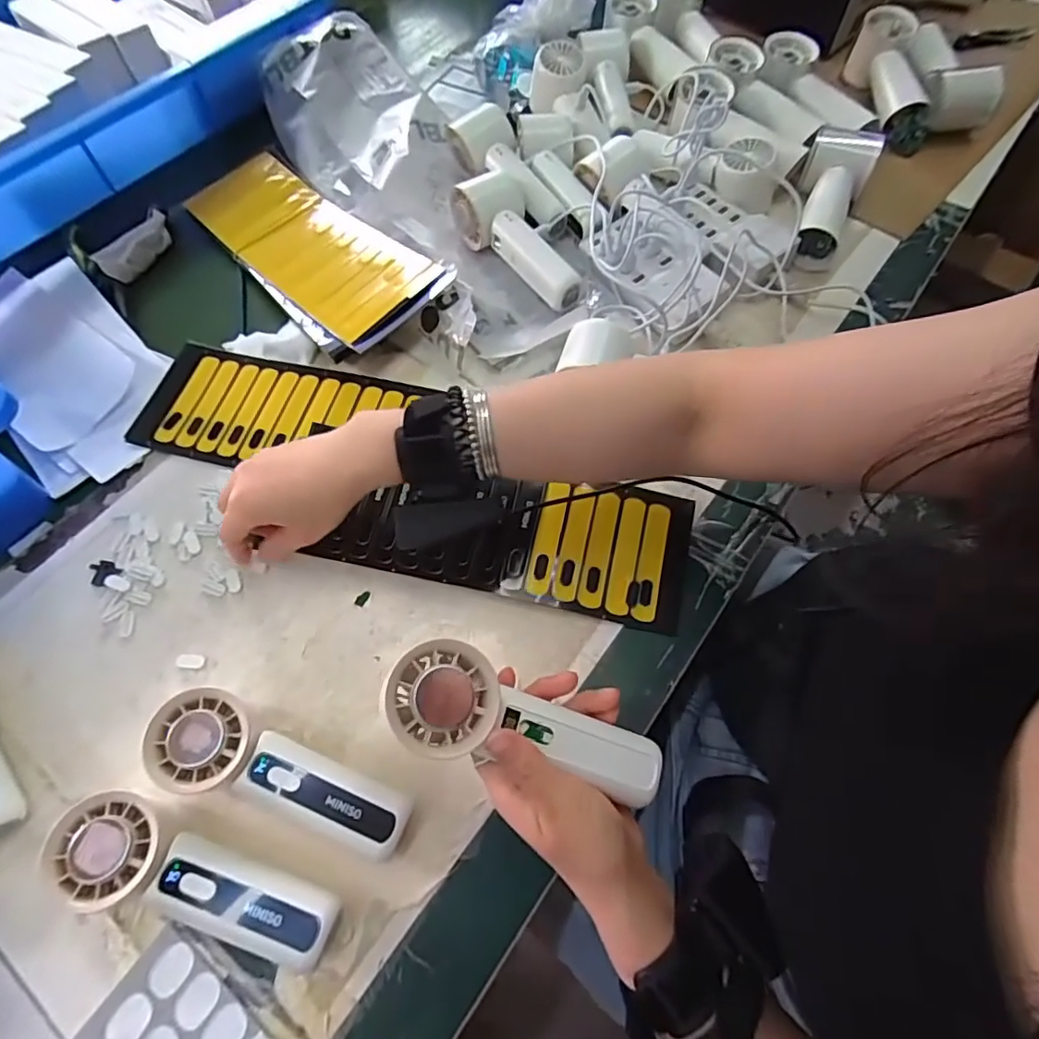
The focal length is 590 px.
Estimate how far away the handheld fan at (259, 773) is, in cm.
34.8
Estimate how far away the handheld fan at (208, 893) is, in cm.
32.4
